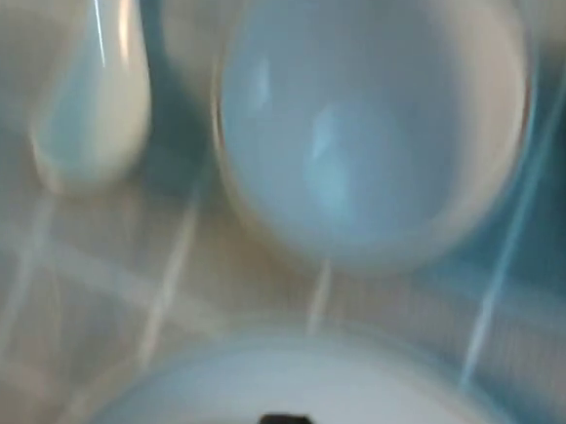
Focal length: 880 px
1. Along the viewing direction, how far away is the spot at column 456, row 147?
282 millimetres
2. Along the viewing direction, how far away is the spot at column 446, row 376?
274 millimetres
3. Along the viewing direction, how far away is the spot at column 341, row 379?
269 millimetres
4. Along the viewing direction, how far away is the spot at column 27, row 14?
306 millimetres
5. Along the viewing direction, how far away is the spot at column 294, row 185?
287 millimetres
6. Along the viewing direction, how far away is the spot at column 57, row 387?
289 millimetres
